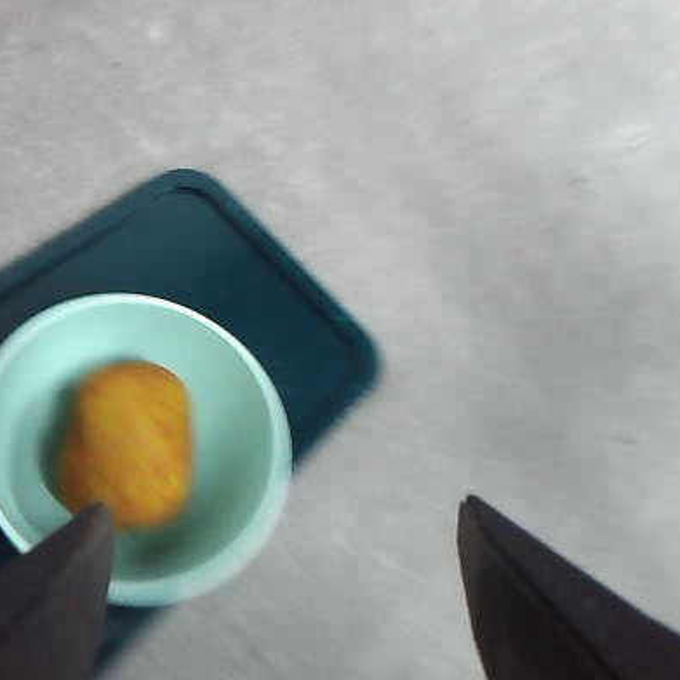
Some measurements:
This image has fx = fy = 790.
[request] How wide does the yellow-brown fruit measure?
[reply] 2.2in
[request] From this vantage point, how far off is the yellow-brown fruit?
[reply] 12.6in
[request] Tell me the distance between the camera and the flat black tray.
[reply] 17.1in
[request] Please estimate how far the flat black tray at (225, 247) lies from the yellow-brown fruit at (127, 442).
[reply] 5.9in
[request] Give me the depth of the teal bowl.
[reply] 13.9in
